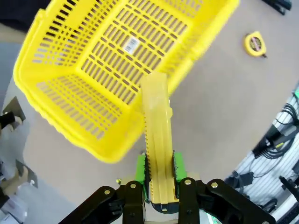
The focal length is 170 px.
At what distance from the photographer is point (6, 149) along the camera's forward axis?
1646mm

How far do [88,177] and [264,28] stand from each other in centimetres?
70.0

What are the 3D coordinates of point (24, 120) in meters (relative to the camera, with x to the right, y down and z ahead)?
(-1.369, 0.079, 1.498)

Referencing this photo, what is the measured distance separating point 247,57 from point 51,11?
1.484 ft

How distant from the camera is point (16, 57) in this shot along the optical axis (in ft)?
4.433

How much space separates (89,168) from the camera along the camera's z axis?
1.599 feet

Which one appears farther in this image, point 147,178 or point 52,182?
point 52,182

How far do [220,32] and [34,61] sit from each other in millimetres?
430

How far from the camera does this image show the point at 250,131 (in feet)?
1.371

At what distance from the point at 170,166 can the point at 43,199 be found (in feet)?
8.000

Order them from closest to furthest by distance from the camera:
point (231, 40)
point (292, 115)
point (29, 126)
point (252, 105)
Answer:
point (231, 40), point (252, 105), point (292, 115), point (29, 126)

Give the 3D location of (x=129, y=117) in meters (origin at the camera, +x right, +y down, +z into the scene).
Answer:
(-0.043, 0.008, 0.373)

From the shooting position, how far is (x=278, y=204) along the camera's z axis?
61.0 centimetres

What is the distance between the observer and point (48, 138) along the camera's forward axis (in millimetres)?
479

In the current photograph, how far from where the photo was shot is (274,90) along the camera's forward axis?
38.4 cm

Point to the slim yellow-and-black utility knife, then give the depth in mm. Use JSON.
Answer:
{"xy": [156, 117], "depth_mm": 130}

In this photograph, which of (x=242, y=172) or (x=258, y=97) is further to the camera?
(x=242, y=172)

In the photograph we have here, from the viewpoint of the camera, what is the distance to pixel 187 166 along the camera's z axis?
457 mm
